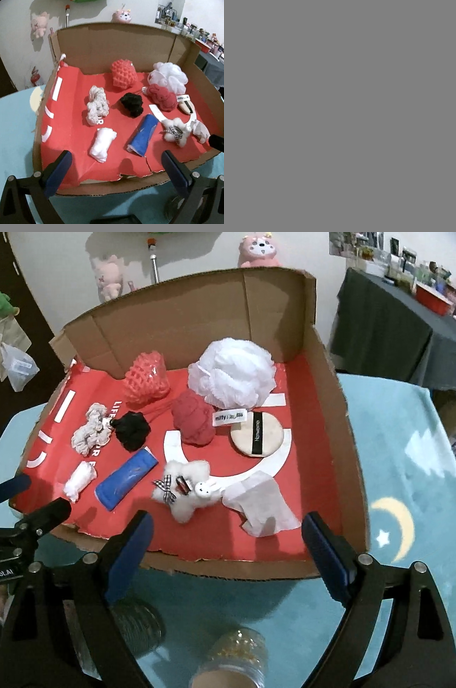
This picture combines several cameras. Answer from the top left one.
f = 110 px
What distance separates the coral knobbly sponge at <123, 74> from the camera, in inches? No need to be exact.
8
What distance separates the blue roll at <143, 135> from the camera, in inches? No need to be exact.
6
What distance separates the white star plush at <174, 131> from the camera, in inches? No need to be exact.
7
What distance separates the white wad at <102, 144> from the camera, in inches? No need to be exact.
6
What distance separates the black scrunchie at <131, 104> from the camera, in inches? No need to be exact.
7
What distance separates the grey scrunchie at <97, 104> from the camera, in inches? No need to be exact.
7
